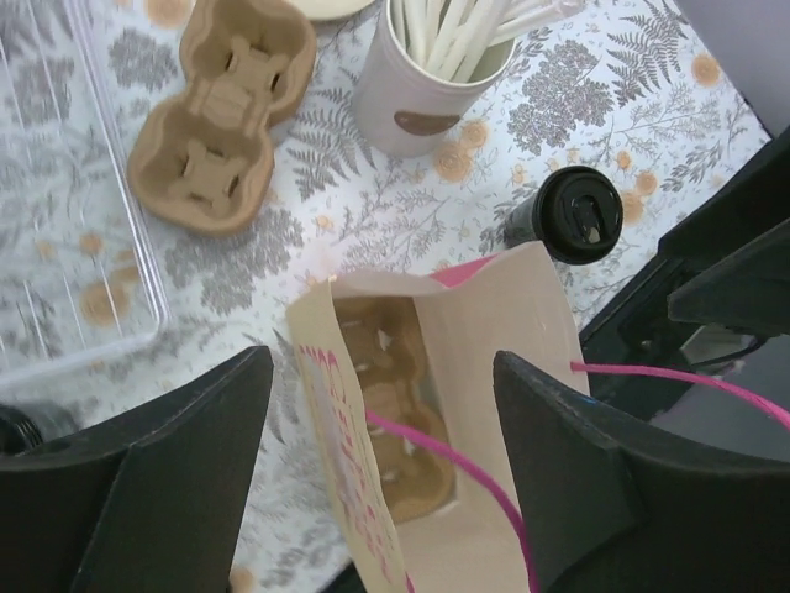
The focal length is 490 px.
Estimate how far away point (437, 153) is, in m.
0.512
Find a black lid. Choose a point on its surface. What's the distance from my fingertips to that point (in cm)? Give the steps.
Where the fingertips would meet: pixel (380, 359), depth ≈ 14.9 cm
Black lid: pixel (577, 210), depth ≈ 42.5 cm
Forward = object depth − fingertip depth = 42.5 − 14.9 = 27.6 cm
Right of the fingertips ≈ 17.0 cm
Down from the fingertips ≈ -9.7 cm
Straight-line distance = √(forward² + right² + down²) = √(27.6² + 17.0² + (-9.7)²) = 33.8 cm
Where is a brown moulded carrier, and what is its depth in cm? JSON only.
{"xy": [201, 161], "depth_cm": 43.2}
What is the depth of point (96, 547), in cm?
6.3
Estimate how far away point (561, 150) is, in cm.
54.5
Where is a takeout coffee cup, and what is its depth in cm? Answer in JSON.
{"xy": [407, 108], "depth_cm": 40.1}
